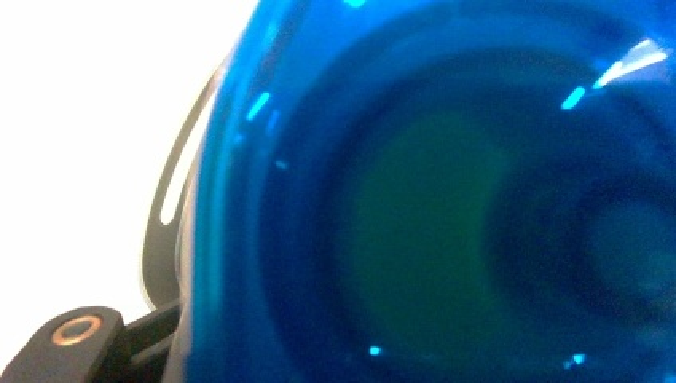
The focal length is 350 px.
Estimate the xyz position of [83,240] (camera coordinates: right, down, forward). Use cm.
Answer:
(-15.7, 3.0, 21.2)

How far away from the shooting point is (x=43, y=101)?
0.744 feet

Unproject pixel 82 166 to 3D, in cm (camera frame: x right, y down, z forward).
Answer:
(-16.4, -1.6, 21.9)

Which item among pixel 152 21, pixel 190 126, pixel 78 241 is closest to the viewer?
pixel 190 126

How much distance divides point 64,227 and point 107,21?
14.0 centimetres

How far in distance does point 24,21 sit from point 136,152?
12.5 cm

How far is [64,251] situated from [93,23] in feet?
0.503

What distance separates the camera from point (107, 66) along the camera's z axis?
9.03 inches

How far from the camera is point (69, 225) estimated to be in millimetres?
214

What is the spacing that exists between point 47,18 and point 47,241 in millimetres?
152

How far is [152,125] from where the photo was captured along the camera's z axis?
0.223 m

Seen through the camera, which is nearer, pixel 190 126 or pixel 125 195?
pixel 190 126

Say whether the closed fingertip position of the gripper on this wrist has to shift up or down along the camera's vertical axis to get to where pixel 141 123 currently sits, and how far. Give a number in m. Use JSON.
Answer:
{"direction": "up", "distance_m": 0.052}

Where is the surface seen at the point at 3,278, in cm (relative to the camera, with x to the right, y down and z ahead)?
(-20.4, 5.3, 21.0)

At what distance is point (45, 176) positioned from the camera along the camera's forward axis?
21.9 cm

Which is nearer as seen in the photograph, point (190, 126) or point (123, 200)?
point (190, 126)

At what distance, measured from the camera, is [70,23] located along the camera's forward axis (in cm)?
23.5

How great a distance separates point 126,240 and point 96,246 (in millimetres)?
19

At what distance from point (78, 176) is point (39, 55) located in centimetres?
9.1

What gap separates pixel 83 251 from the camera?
0.693 feet

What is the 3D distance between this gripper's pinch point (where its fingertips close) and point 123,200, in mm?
177

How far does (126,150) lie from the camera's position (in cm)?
22.0

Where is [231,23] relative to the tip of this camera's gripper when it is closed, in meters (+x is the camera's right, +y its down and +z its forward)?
(-0.081, -0.121, 0.118)

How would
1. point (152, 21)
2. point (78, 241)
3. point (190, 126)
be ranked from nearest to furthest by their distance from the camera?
point (190, 126) < point (78, 241) < point (152, 21)

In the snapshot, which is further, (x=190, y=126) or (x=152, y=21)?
(x=152, y=21)

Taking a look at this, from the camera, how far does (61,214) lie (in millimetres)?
215
